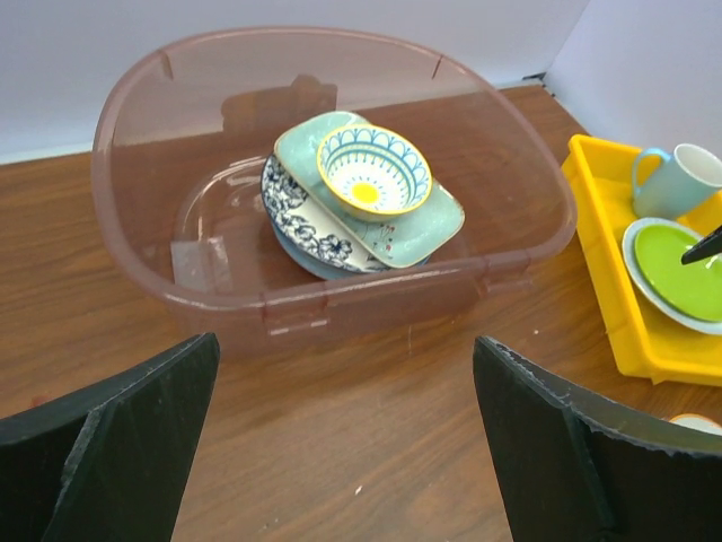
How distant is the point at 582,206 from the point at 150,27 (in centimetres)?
58.6

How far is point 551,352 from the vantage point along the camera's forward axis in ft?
1.673

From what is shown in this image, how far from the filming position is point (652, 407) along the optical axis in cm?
50.0

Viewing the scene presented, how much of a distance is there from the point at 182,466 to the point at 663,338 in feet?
1.991

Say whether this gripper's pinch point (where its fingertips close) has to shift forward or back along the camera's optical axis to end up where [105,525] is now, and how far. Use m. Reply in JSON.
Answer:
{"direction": "back", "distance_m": 0.064}

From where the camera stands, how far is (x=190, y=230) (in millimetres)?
489

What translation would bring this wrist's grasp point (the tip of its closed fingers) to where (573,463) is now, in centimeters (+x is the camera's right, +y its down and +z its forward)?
(4.5, 0.9, -7.0)

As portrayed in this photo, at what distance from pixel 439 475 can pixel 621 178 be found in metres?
0.570

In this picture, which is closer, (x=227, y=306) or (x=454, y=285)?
(x=227, y=306)

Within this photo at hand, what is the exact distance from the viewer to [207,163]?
519 millimetres

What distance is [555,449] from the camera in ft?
0.280

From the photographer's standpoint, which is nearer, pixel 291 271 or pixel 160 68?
pixel 160 68

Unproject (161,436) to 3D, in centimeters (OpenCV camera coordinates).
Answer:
(-5.1, 4.0, 10.7)

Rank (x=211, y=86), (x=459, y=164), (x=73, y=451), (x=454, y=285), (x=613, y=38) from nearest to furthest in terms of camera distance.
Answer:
(x=73, y=451), (x=454, y=285), (x=211, y=86), (x=459, y=164), (x=613, y=38)

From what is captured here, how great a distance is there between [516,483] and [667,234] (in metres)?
0.641

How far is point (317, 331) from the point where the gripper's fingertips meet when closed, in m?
0.165

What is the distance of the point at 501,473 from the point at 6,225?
0.536 metres

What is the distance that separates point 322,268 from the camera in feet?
1.494

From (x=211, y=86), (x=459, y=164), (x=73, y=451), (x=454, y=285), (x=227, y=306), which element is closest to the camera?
(x=73, y=451)

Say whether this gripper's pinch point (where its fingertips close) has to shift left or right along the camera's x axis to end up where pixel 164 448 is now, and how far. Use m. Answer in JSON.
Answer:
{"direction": "left", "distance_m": 0.043}

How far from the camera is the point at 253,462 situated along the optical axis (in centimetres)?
38.1

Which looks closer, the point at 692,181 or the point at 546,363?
the point at 546,363

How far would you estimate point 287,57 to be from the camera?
0.488 m

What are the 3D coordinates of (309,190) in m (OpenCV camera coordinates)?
(-0.064, -0.092, 0.480)

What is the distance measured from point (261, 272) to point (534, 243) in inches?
11.30

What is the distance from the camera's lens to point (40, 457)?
0.067 metres

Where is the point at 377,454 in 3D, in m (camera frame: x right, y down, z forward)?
(0.009, 0.167, 0.407)
